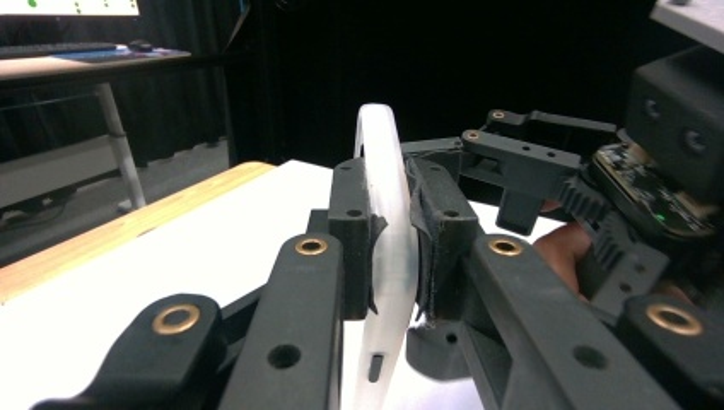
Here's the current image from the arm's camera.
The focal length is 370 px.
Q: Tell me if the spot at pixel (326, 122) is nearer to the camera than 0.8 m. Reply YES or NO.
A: NO
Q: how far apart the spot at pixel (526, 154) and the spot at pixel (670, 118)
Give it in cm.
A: Looks like 4.8 cm.
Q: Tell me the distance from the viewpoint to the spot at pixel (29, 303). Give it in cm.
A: It's roughly 32.2 cm from the lens.
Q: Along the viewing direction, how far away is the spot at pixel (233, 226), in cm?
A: About 44.3 cm from the camera.
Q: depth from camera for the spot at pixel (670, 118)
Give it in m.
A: I'd estimate 0.115 m.
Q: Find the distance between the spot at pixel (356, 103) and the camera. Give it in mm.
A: Looks like 1204 mm.
